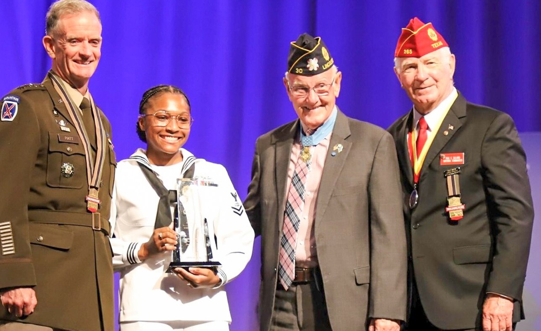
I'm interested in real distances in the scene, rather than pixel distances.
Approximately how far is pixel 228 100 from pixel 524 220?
13.6ft

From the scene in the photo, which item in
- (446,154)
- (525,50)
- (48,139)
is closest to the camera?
(48,139)

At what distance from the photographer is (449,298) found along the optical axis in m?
5.22

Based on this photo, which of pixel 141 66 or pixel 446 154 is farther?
pixel 141 66

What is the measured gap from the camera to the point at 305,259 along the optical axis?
17.3 feet

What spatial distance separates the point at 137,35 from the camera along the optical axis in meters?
8.97

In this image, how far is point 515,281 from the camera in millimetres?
5029

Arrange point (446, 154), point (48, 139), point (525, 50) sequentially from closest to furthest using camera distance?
point (48, 139)
point (446, 154)
point (525, 50)

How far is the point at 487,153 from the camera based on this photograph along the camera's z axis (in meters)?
5.23

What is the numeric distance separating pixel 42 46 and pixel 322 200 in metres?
3.91

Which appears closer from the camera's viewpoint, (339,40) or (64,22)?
(64,22)

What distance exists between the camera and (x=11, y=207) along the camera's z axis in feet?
14.1

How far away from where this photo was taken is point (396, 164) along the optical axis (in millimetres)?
5391

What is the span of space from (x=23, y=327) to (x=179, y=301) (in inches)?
32.8

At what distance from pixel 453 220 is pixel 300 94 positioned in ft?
2.65

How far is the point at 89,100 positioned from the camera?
16.7 feet

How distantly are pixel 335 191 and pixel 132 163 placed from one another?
798 mm

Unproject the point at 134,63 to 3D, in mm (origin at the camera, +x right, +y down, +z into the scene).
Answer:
(-865, -648, 8926)

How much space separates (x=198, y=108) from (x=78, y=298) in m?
4.41

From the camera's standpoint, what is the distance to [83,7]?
4943 millimetres

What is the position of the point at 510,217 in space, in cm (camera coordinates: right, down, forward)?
(87, 19, 507)

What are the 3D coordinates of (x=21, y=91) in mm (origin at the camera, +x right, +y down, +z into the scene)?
(-828, -247, 4655)

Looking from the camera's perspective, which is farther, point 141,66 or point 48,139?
point 141,66
